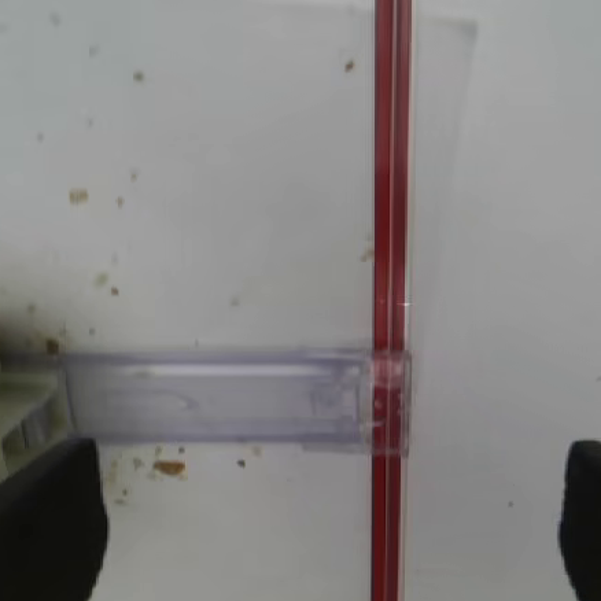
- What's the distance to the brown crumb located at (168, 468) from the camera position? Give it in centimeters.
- 23.8 cm
